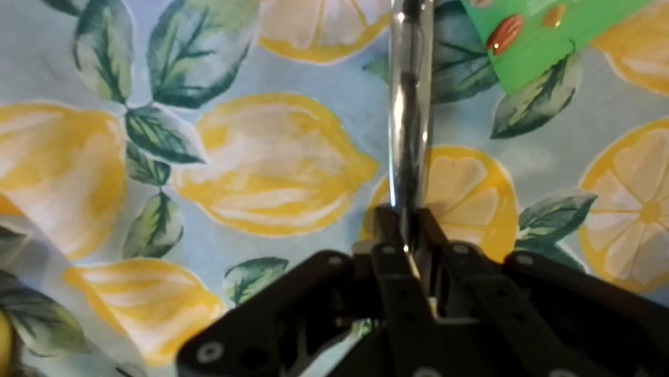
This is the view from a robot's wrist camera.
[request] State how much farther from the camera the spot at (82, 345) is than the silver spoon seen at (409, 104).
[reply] 6 centimeters behind.
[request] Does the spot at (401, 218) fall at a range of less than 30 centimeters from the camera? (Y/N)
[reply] Y.
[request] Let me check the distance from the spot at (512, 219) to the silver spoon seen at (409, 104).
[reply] Around 7 centimeters.
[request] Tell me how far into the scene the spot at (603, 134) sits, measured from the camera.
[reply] That's 16 centimeters.
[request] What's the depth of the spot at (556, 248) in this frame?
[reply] Roughly 18 centimeters.
